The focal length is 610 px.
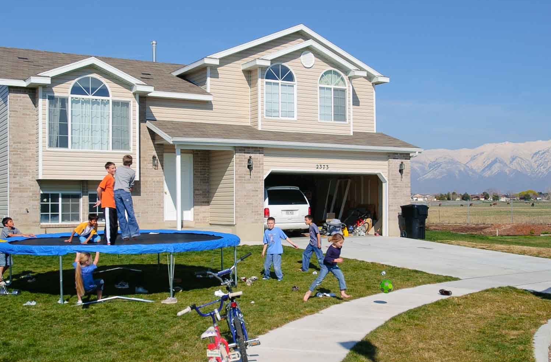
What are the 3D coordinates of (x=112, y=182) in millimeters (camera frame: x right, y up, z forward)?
(-2971, -21, 11162)

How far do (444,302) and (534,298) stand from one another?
6.38 ft

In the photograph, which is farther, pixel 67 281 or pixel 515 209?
pixel 515 209

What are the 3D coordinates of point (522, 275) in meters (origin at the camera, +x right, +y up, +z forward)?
(5.82, -2.23, 14.46)

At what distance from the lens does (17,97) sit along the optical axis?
1890 centimetres

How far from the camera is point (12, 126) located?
18818 mm

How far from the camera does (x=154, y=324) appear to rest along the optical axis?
9.54 m

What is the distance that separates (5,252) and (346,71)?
15.9 meters

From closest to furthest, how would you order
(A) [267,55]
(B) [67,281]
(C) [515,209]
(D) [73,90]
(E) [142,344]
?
(E) [142,344], (B) [67,281], (D) [73,90], (A) [267,55], (C) [515,209]

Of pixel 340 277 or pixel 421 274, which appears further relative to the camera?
pixel 421 274

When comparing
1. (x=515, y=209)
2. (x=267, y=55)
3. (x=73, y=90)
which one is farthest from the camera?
(x=515, y=209)

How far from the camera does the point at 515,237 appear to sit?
26781 millimetres

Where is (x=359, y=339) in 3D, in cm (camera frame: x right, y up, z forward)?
(117, -222, 856)

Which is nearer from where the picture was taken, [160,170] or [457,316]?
[457,316]

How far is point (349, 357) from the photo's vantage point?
25.0 ft

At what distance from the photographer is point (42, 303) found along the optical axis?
11391 mm

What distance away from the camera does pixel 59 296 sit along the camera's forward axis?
12103 millimetres

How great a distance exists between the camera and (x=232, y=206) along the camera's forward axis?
67.1 feet

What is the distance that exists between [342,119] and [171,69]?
23.3 feet

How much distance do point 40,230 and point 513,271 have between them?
45.2ft

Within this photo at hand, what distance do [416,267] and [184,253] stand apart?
6.55m

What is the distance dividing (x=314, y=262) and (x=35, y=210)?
902 cm

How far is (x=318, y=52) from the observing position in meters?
23.5
